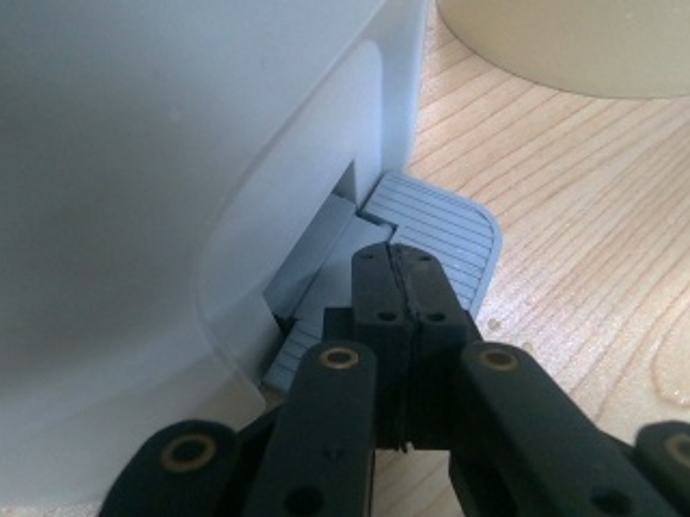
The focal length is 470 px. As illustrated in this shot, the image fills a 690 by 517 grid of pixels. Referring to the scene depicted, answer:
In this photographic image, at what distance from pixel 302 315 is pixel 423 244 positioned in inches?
1.72

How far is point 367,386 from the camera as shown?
65 millimetres

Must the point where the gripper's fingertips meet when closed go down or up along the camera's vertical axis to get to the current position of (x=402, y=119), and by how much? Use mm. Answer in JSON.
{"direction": "up", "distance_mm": 44}

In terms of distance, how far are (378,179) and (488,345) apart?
7.6 centimetres

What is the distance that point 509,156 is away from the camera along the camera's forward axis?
153mm

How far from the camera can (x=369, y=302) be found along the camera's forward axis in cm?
8.4

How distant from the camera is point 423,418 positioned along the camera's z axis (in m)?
0.08

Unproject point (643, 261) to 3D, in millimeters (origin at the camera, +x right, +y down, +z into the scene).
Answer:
(83, 1, 130)

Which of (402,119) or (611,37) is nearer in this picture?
(402,119)

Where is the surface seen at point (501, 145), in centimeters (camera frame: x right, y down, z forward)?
(5.2, -3.8, 15.5)

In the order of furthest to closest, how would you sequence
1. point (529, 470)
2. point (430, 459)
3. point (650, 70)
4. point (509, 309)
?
point (650, 70) > point (509, 309) > point (430, 459) > point (529, 470)

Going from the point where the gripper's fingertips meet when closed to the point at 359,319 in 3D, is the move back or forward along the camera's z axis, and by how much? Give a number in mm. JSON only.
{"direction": "back", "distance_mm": 35}

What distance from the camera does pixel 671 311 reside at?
0.12 meters

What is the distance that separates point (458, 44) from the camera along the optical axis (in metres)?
0.18

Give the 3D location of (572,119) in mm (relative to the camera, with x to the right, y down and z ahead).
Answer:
(77, -47, 158)

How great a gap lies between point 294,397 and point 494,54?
156 millimetres

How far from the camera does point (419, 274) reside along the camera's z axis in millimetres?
93

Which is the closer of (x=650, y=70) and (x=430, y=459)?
(x=430, y=459)

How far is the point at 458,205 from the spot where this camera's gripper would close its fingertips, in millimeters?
41

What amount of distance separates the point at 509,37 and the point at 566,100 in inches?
1.15

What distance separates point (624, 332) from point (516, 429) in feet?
0.27

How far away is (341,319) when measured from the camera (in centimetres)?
8.9

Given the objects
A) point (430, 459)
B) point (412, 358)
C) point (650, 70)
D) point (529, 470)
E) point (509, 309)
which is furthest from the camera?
point (650, 70)

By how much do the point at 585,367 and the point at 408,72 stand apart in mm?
85

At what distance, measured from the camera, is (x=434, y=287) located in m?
0.09

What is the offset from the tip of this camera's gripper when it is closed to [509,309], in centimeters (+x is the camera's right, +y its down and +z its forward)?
(3.6, 0.6, 1.3)
